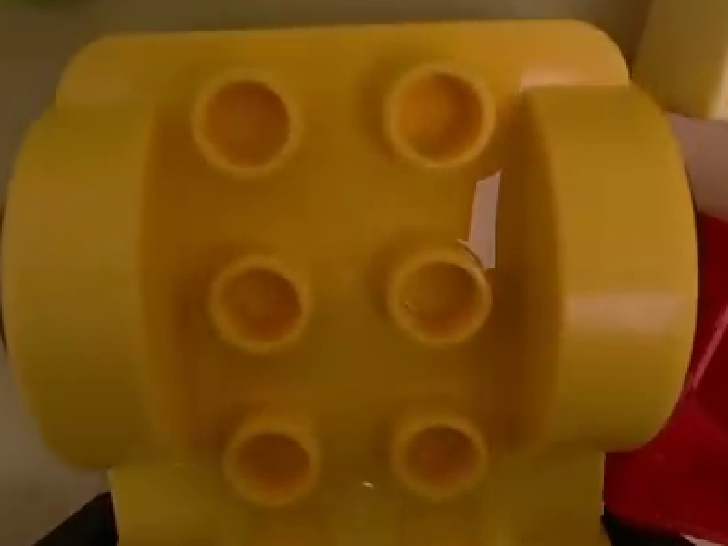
the spot at pixel [380, 285] camera range ... 6.1 cm.
range the spot at pixel [652, 476] to the spot at pixel [143, 513] ... 5.3 cm.
viewer distance to the spot at pixel [143, 513] ... 6.8 cm.
